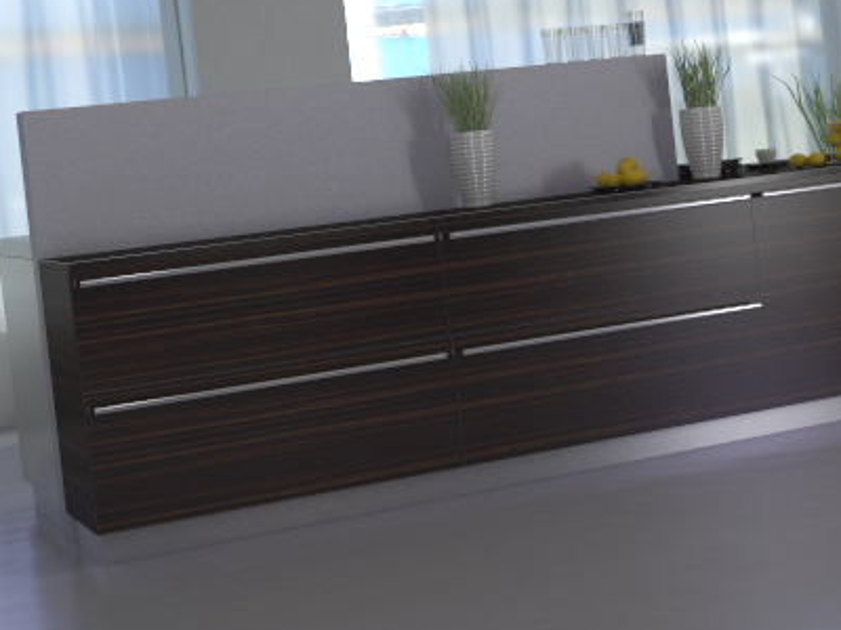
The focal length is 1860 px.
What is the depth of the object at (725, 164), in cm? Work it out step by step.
Opposite edges: (679, 169), (745, 165)
Physical size ≈ 24.2 cm
Size in the image = √((745 − 679)² + (169 − 165)²) = 66 px
Distance from the camera = focal length × physical size / size in the image = 1860 × 24.2 / 66 = 682.0 cm
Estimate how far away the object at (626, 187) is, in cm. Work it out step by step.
Opposite edges: (595, 185), (667, 185)
Physical size ≈ 24.1 cm
Size in the image = 667 − 595 = 72 px
Distance from the camera = focal length × physical size / size in the image = 1860 × 24.1 / 72 = 622.6 cm
